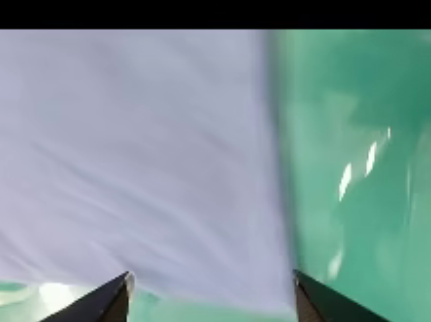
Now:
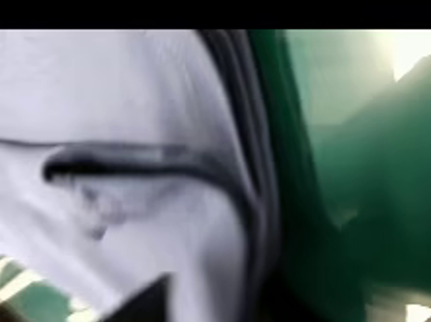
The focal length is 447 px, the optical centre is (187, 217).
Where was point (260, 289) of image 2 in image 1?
moved
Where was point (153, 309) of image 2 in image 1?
on the gripper
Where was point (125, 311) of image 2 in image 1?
on the gripper
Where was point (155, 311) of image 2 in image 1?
on the gripper
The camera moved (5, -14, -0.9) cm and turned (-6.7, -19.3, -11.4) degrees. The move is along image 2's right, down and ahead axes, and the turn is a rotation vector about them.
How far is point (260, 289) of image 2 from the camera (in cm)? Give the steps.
Same point in image 1: it moved, so can't triangulate
Depth by eye ≈ 14.4 cm
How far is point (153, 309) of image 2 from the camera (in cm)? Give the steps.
Same point in image 1: it moves with the camera, so can't triangulate
Depth by eye ≈ 13.2 cm
